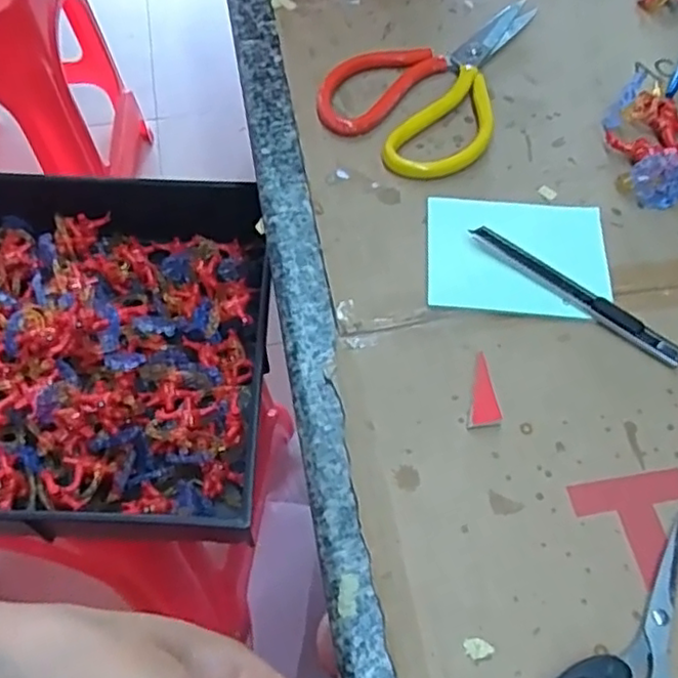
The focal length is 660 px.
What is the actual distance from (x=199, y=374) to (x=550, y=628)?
1.201 feet

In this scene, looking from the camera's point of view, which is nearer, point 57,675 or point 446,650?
point 57,675

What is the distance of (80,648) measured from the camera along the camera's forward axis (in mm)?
198

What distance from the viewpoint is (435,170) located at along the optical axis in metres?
0.40

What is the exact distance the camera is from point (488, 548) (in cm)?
29.3

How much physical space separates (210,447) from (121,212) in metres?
0.26

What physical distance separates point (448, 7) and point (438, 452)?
13.67 inches

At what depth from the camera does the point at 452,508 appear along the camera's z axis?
0.30 metres

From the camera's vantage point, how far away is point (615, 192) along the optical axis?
0.40m

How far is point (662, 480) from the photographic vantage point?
312mm

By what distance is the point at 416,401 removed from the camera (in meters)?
0.33

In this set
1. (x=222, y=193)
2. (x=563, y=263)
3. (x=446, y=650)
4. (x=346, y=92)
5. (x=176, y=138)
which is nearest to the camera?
(x=446, y=650)

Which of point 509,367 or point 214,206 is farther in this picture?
point 214,206

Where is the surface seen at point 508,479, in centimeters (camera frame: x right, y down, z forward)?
(7.9, 6.6, 30.9)

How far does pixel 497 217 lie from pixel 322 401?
14.6 centimetres

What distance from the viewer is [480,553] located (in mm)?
291

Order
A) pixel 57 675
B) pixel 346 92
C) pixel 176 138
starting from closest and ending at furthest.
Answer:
1. pixel 57 675
2. pixel 346 92
3. pixel 176 138

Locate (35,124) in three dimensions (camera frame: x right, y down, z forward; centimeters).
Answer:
(-47.3, -33.4, 102.9)

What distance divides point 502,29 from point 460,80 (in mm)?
71

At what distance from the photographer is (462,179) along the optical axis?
401 mm

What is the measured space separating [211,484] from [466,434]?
0.28 metres

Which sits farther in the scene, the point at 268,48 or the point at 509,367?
the point at 268,48

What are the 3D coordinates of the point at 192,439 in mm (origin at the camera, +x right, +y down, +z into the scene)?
(-115, 79, 518)
